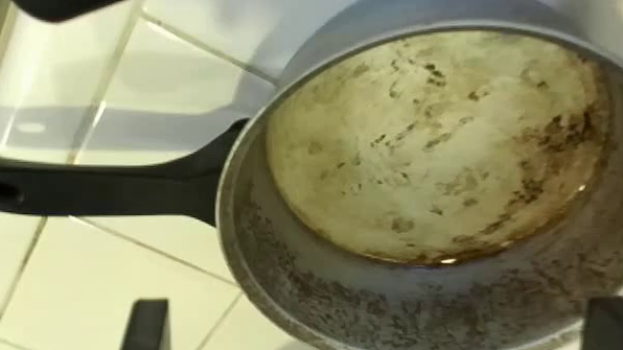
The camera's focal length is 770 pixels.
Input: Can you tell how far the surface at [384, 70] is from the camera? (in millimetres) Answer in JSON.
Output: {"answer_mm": 312}
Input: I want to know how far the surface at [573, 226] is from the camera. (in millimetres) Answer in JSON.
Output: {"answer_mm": 343}
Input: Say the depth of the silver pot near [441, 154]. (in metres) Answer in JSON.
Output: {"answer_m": 0.336}
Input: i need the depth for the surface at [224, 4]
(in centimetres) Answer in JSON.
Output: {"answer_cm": 29.6}
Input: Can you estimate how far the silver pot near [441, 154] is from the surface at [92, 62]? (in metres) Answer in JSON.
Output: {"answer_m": 0.151}
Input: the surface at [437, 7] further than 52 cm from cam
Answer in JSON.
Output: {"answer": false}
